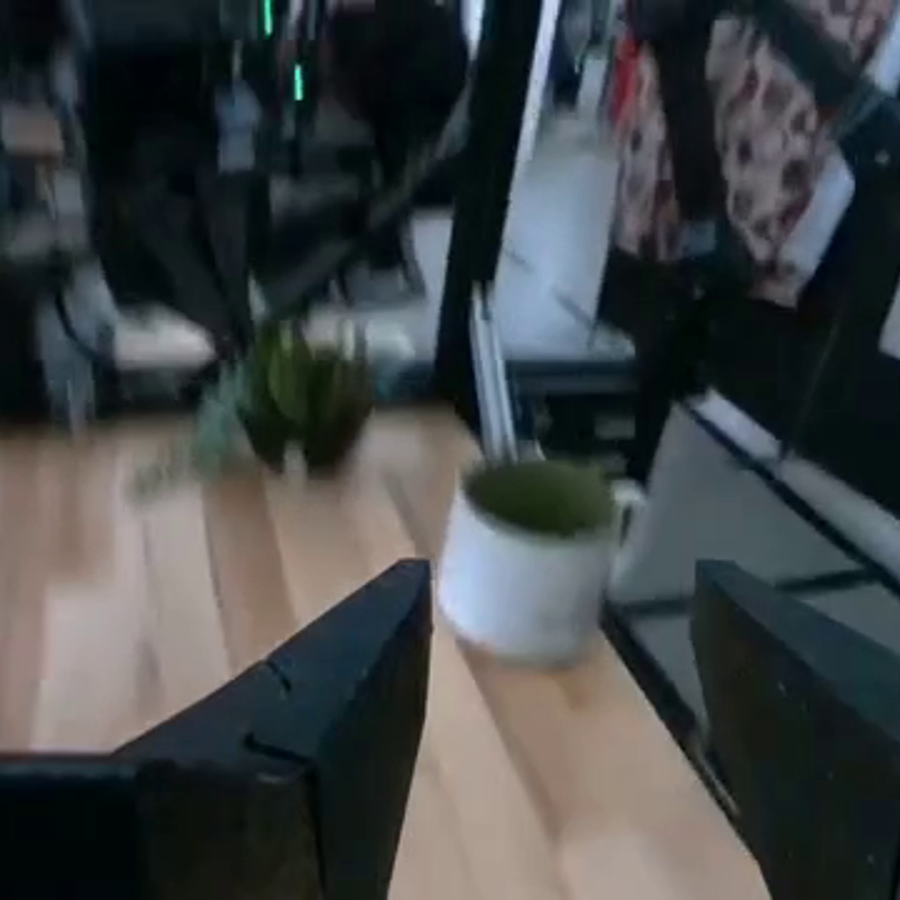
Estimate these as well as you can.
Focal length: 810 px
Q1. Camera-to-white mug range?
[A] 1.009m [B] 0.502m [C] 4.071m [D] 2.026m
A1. [B] 0.502m

